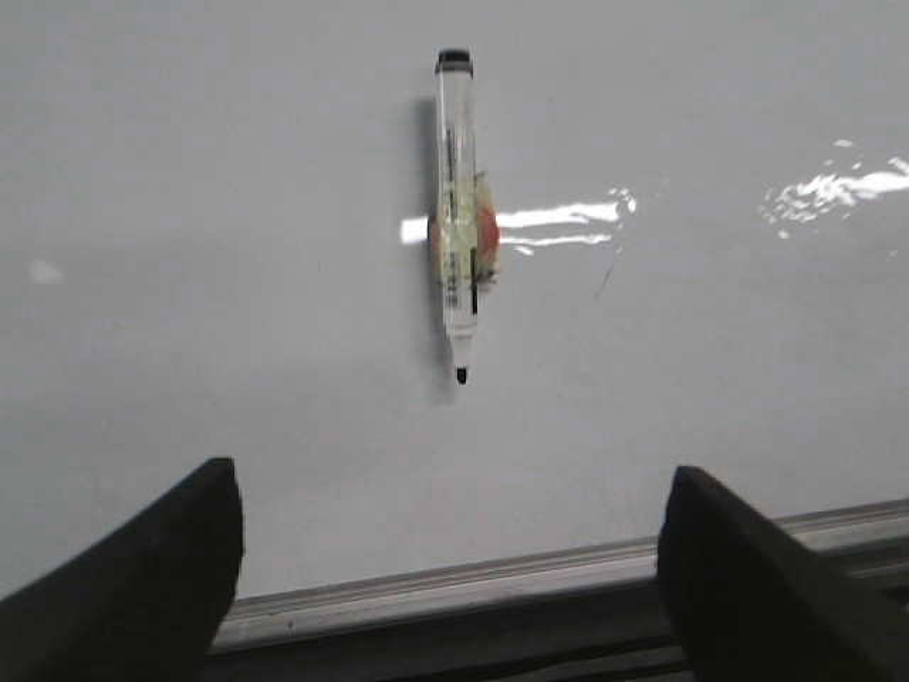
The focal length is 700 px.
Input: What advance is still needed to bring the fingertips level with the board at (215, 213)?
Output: around 191 mm
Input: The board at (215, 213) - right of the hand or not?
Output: no
